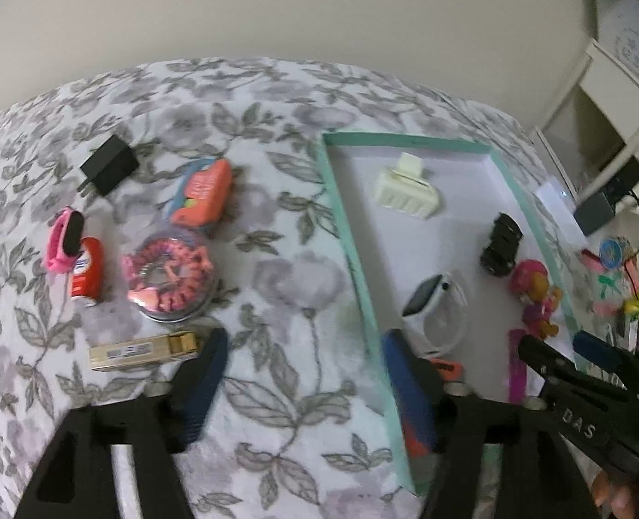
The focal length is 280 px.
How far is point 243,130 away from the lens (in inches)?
10.78

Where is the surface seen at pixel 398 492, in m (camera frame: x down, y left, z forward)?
(0.171, -0.062, 0.152)

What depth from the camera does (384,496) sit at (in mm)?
149

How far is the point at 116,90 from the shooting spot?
0.956 feet

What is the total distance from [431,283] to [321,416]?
0.402 feet

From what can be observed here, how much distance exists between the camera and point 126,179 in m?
0.227

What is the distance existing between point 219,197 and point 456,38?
1.504ft

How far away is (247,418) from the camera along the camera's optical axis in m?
0.164

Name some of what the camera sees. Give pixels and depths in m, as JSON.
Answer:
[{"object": "teal-rimmed box lid", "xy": [343, 221], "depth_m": 0.210}, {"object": "floral cloth", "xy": [283, 276], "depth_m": 0.212}]

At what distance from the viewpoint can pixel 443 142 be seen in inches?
11.11

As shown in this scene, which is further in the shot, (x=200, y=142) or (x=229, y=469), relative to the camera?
(x=200, y=142)

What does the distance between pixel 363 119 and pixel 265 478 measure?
366 millimetres

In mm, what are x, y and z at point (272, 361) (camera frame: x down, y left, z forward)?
(70, 32, 184)

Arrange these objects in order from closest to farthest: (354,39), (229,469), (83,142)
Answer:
(229,469), (83,142), (354,39)

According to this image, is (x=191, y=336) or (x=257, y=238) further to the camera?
(x=257, y=238)

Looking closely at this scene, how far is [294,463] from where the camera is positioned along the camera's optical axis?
0.154 metres

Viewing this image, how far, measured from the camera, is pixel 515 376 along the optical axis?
194 mm

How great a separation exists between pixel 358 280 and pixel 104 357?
0.615ft
